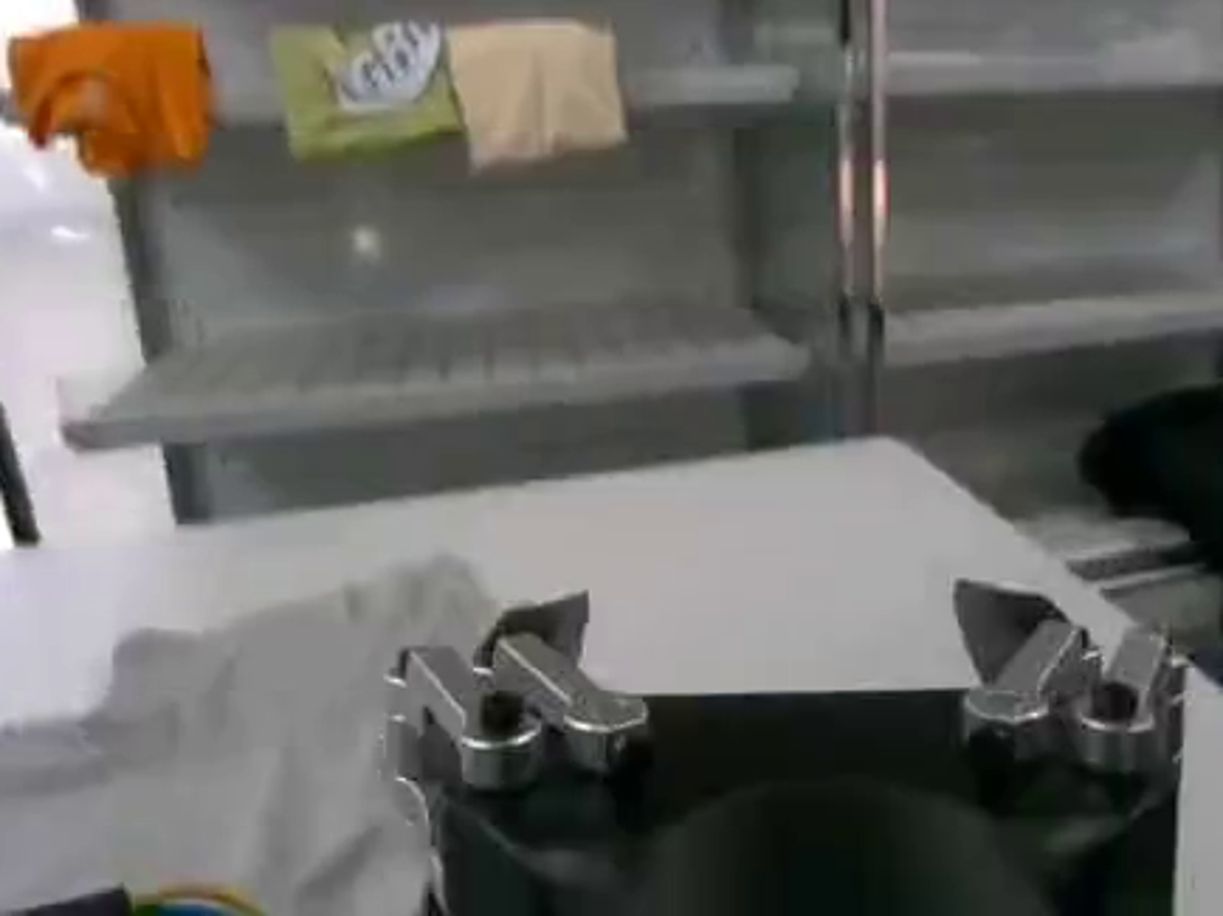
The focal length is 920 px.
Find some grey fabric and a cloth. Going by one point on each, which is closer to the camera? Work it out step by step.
Grey fabric: at (215, 784), depth ≈ 35.9 cm
Cloth: at (108, 77), depth ≈ 95.6 cm
Depths: 35.9 < 95.6
Answer: grey fabric
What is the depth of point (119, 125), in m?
0.964
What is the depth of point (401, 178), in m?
1.401
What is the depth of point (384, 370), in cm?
120.8
